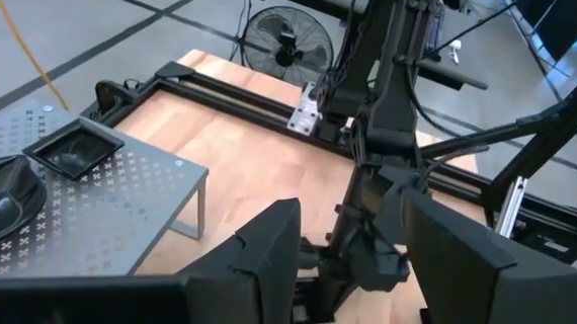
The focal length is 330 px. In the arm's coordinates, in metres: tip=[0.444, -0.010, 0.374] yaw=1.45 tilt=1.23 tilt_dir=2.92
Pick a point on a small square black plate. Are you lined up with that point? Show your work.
Small square black plate: at (70, 151)
Spot straight below the gripper: below the image
Error right in the image ≈ -0.219 m
Error up in the image ≈ 0.179 m
Image right, in the arm's axes = (cos(yaw), sin(yaw)) = (cos(1.45), sin(1.45)) = (0.121, 0.993)
Image up, in the arm's axes = (-sin(yaw), cos(yaw)) = (-0.993, 0.121)
Move = error right × image right + error up × image up = -0.219 × (0.121, 0.993) + 0.179 × (-0.993, 0.121) = (-0.204, -0.196) m
Target = tip + move = (0.444, -0.010) + (-0.204, -0.196) = (0.240, -0.206) m
Distance to move = √((-0.204)² + (-0.196)²) = 0.283 m
Lined up (within 0.02 m)? 0.283 ≥ 0.02, so no
